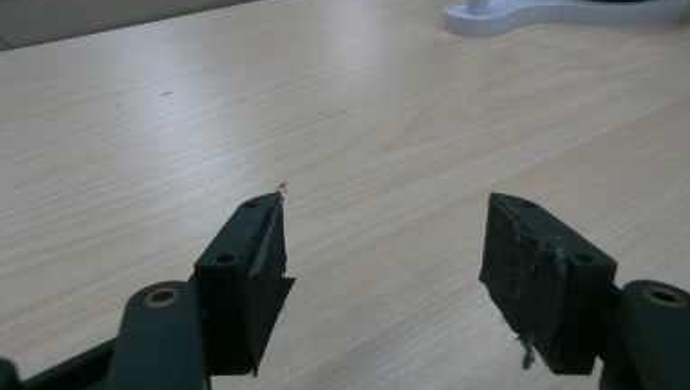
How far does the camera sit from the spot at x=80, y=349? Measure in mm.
Approximately 137 mm

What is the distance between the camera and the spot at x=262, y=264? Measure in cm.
Approximately 8.1 cm

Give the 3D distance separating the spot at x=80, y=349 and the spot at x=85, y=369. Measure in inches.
Approximately 3.7 in

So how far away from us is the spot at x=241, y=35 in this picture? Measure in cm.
Approximately 38.1 cm

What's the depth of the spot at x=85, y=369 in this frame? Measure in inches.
Approximately 2.5 in

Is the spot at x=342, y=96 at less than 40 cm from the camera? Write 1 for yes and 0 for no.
1

